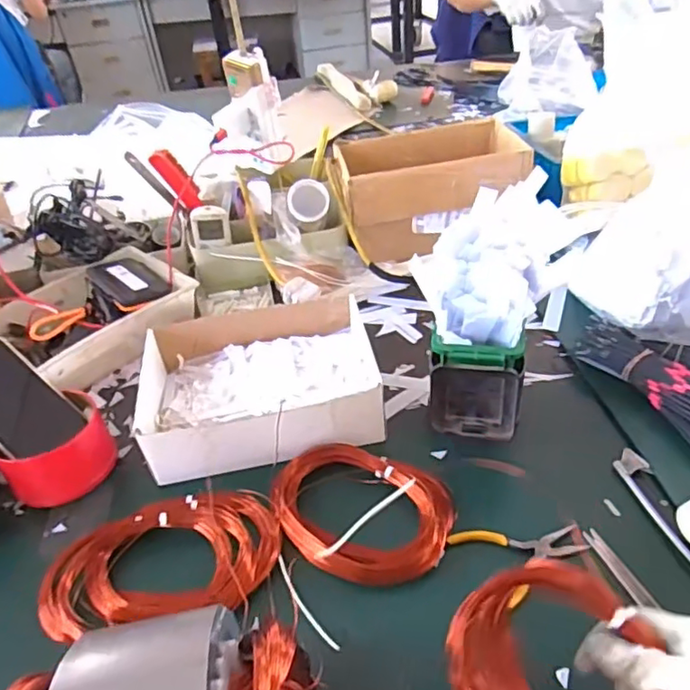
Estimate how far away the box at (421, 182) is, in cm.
92.2
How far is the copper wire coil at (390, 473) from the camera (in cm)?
54.7
